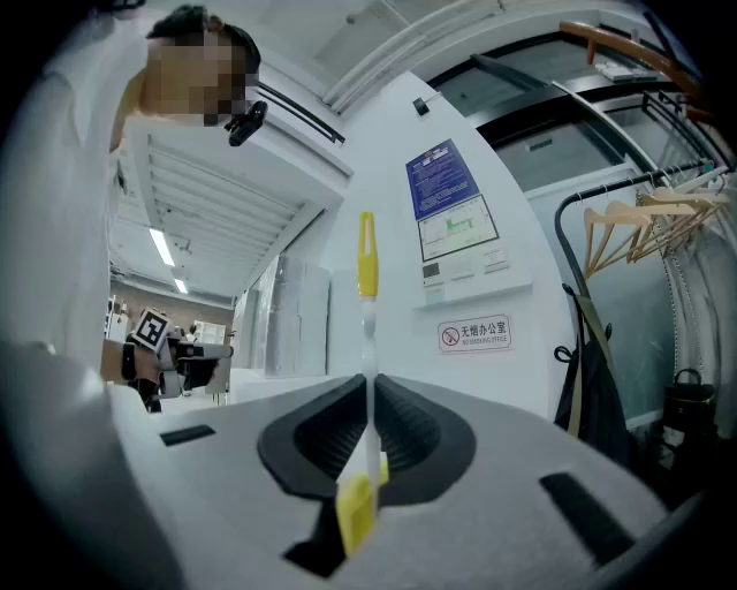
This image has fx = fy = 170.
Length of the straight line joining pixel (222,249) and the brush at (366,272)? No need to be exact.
approx 335 centimetres
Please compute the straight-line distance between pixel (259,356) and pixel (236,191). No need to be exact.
Looks like 171 centimetres.
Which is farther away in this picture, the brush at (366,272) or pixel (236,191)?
Pixel (236,191) is farther.
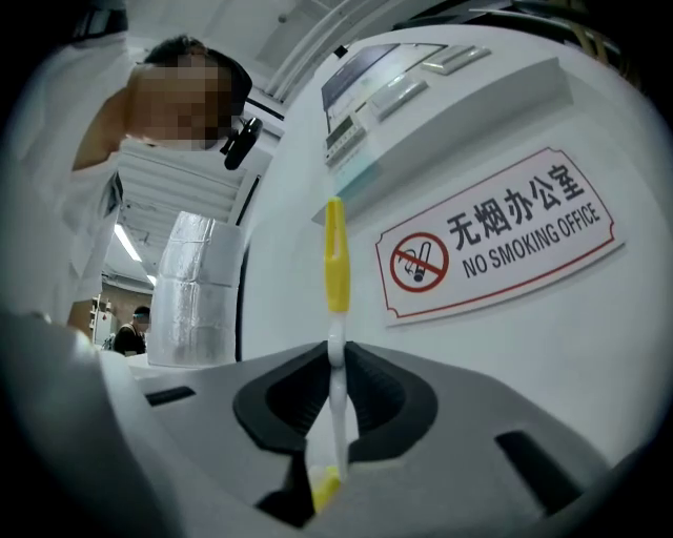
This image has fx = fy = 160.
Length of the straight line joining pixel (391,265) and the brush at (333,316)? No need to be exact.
approx 11 centimetres
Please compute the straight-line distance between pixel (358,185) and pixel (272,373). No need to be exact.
Looks like 22 centimetres.
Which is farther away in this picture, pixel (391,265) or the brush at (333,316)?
Pixel (391,265) is farther.
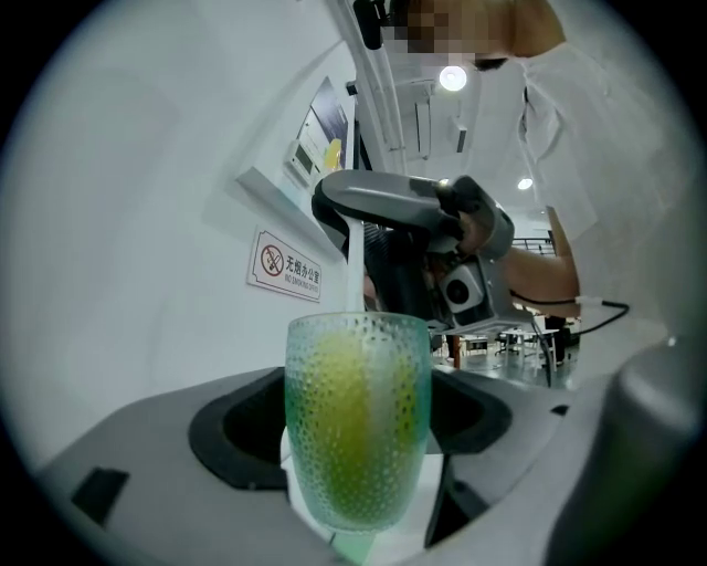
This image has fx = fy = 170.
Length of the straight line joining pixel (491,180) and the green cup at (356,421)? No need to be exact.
approx 669 centimetres
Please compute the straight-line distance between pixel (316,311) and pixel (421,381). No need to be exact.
Looks like 43 centimetres.
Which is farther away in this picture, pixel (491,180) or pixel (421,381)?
Pixel (491,180) is farther.
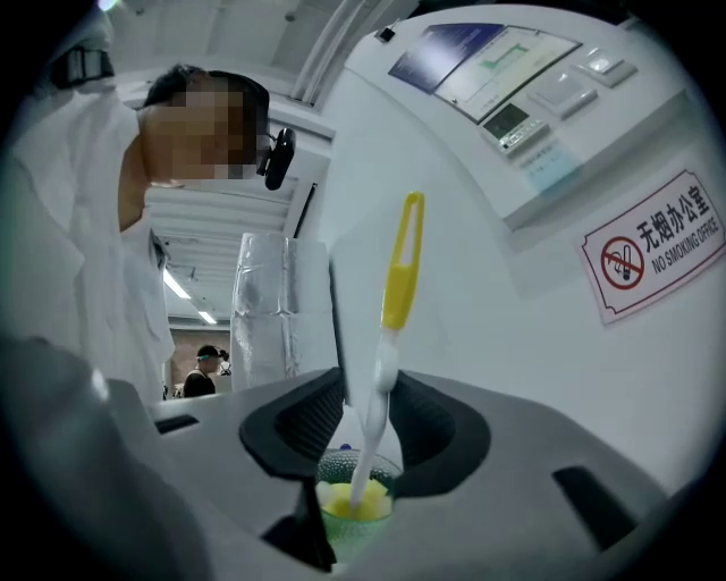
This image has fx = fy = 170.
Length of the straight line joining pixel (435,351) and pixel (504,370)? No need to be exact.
approx 13 centimetres
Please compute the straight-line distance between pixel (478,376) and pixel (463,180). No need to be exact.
Looks like 37 centimetres.
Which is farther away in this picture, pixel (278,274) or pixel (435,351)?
Pixel (278,274) is farther.
